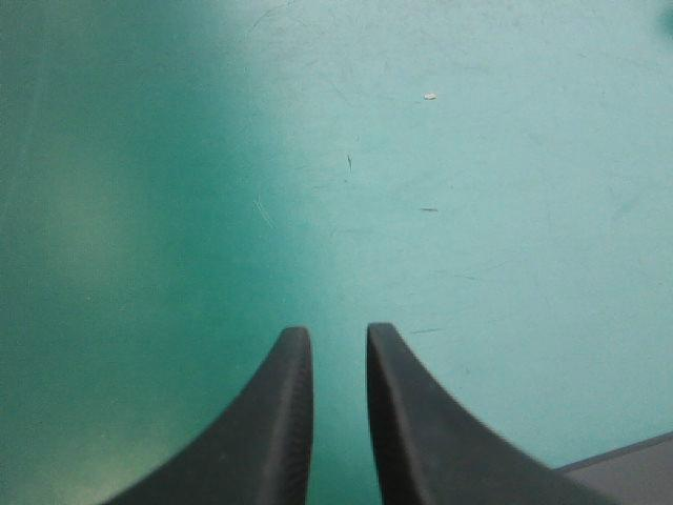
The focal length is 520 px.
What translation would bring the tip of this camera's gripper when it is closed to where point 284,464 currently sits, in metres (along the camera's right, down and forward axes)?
(-0.008, 0.000, -0.050)

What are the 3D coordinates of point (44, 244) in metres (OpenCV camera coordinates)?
(-0.148, 0.009, 0.270)

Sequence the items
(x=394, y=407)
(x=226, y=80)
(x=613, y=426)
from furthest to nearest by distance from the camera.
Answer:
(x=226, y=80) > (x=613, y=426) > (x=394, y=407)

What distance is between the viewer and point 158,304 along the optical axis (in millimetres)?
253

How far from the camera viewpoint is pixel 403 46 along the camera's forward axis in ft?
0.989

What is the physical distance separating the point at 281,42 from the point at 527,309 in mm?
202

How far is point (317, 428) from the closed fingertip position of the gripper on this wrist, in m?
0.121

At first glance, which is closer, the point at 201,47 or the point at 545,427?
the point at 545,427

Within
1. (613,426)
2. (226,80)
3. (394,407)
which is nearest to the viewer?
(394,407)

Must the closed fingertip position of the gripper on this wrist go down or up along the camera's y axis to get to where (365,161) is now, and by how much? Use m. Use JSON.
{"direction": "up", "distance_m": 0.066}

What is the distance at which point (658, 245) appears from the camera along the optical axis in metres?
0.248

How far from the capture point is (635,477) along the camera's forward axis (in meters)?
0.212

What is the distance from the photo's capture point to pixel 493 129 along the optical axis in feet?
0.910

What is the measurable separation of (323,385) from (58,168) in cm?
18.6

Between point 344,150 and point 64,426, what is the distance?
0.186 metres

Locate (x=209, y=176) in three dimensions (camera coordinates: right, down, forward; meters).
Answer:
(-0.066, -0.027, 0.279)

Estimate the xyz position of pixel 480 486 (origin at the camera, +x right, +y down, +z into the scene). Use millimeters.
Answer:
(17, 30, 60)

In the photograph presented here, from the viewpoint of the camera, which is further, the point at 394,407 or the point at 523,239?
the point at 523,239

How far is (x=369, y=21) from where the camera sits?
310 millimetres

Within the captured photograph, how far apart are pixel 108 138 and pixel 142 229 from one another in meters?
0.062

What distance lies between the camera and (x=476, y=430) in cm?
7.5

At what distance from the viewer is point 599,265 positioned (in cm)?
24.6

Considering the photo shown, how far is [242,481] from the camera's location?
6.3 cm

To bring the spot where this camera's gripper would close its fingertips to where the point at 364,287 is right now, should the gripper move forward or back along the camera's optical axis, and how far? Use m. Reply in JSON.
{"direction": "forward", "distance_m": 0.129}

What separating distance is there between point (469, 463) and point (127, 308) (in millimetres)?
221

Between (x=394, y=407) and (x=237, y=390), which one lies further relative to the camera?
(x=237, y=390)

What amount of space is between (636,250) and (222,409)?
205mm
